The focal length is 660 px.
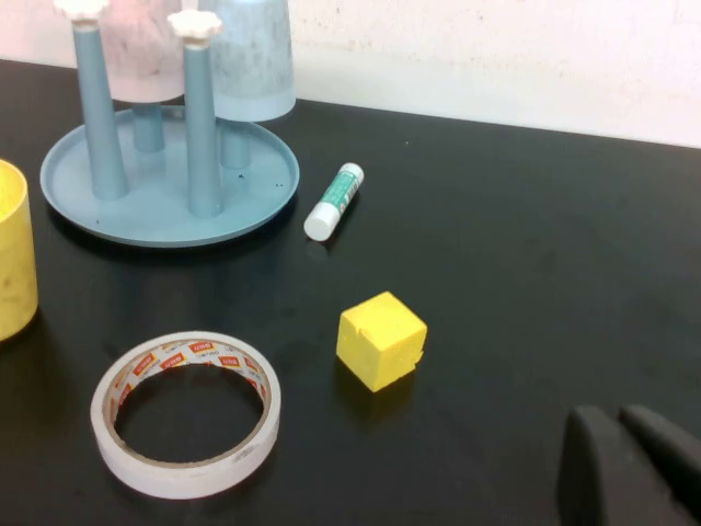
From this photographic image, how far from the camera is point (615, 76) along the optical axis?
58.6cm

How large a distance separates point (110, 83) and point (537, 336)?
32.3cm

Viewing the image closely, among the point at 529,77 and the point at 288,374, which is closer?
the point at 288,374

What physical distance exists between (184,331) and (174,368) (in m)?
0.029

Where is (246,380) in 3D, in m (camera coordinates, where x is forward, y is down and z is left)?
(0.356, 0.059, 0.051)

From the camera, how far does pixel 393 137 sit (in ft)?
1.887

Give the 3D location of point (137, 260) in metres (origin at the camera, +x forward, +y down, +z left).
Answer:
(0.421, -0.007, 0.129)

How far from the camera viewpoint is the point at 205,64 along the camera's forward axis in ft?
1.295

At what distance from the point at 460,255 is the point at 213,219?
0.173 meters

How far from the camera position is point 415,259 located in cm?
45.2

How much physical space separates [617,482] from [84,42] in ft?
1.310

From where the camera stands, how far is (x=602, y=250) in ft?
1.581

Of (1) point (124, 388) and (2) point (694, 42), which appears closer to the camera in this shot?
(1) point (124, 388)

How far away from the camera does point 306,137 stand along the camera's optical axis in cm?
56.0

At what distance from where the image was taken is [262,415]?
0.340m

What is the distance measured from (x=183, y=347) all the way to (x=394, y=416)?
11.8 centimetres

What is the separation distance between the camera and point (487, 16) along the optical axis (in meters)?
0.564

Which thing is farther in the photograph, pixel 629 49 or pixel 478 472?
pixel 629 49

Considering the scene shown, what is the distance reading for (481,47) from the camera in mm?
581

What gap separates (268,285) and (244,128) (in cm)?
13.7

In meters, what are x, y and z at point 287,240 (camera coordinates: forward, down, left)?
(0.452, -0.021, 0.037)
